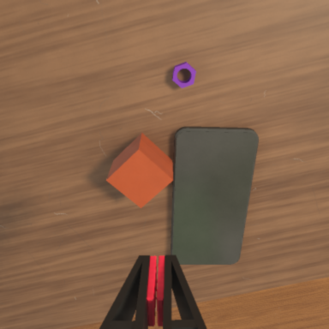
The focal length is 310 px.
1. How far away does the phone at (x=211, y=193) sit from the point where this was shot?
27.1cm.
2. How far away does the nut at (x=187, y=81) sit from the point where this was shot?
23.1cm.
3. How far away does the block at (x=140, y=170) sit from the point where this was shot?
23.0cm.
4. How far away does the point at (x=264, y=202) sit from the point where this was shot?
28.5cm.
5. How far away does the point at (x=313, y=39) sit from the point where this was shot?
22.2cm.
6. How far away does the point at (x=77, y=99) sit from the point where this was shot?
24.3cm.
